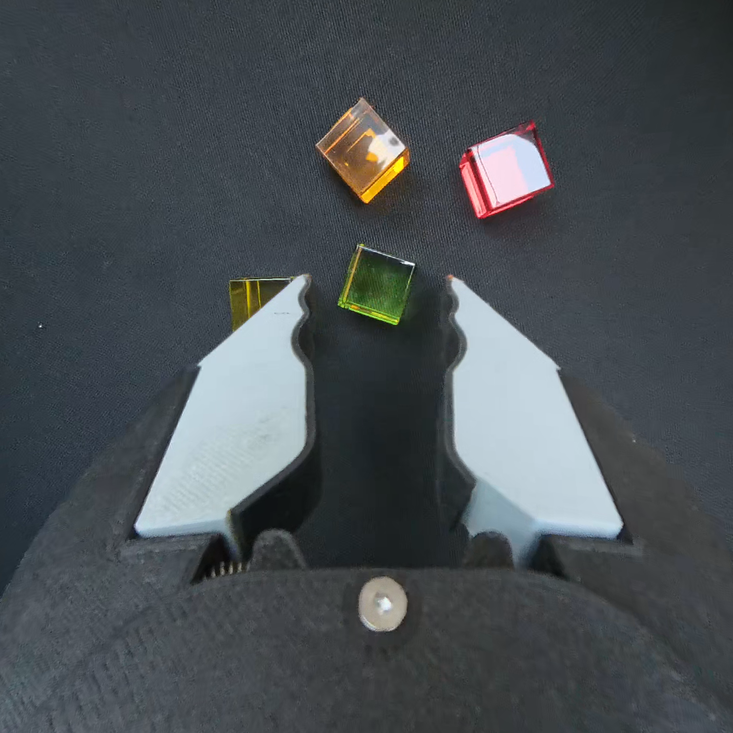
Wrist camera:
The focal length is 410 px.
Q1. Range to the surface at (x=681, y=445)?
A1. approximately 18.1 cm

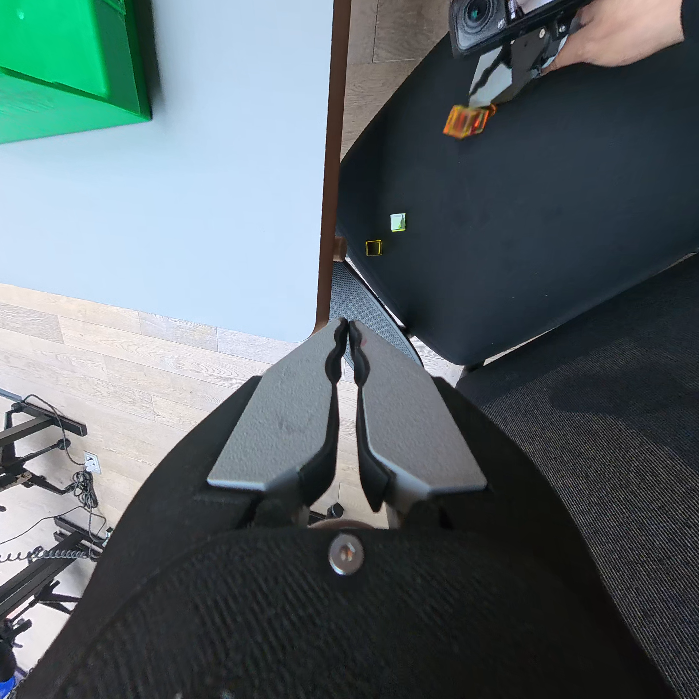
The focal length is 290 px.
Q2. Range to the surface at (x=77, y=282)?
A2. approximately 35.2 cm

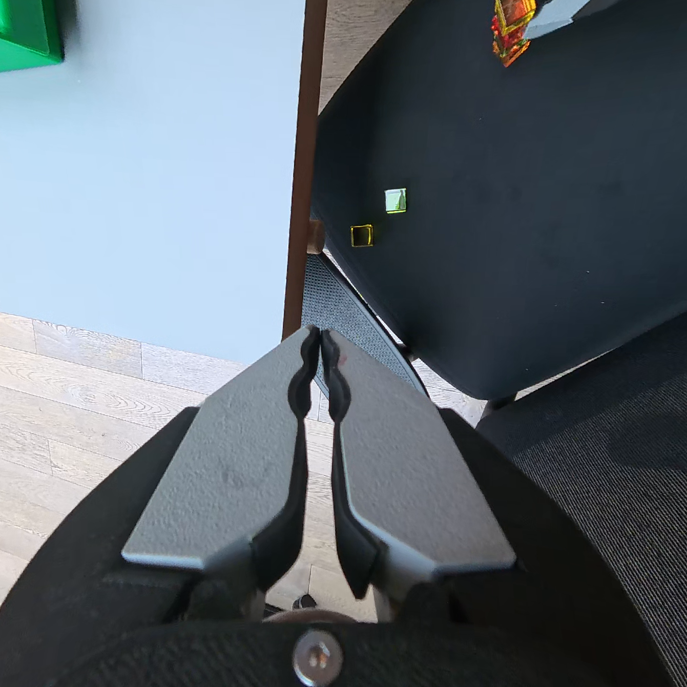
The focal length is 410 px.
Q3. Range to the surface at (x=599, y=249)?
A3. approximately 49.9 cm

